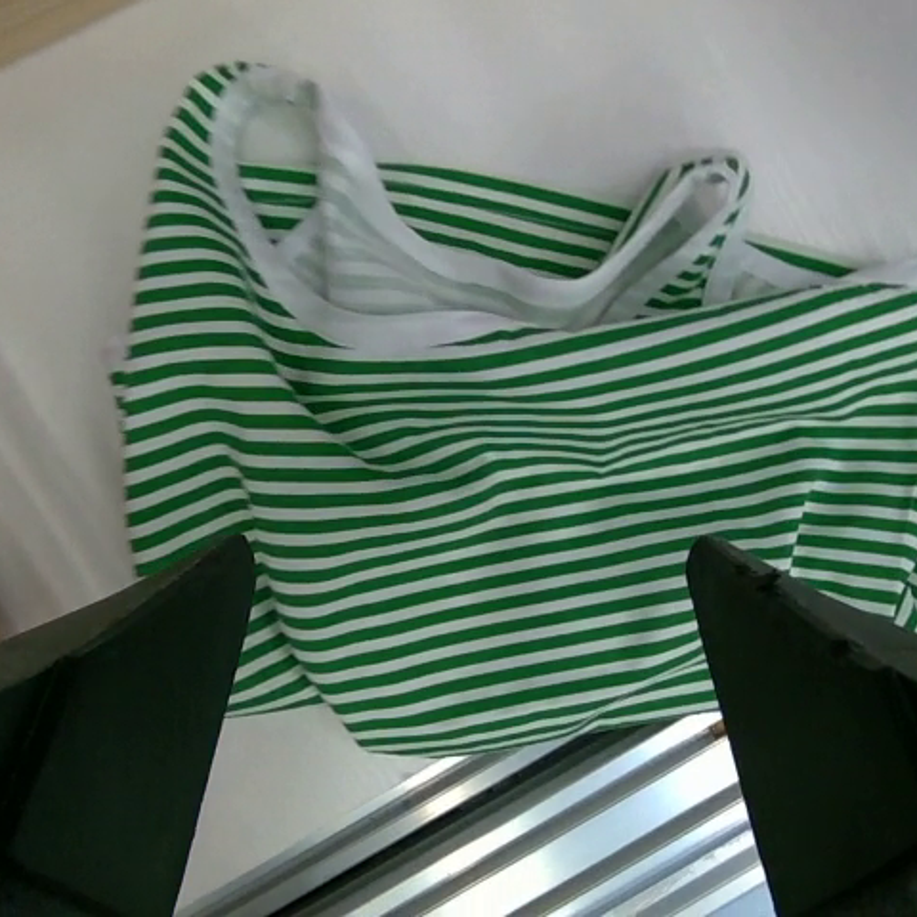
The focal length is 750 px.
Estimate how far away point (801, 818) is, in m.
0.103
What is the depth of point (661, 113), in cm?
31.5
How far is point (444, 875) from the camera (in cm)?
33.1
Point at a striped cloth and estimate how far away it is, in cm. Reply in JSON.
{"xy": [472, 400], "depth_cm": 27.3}
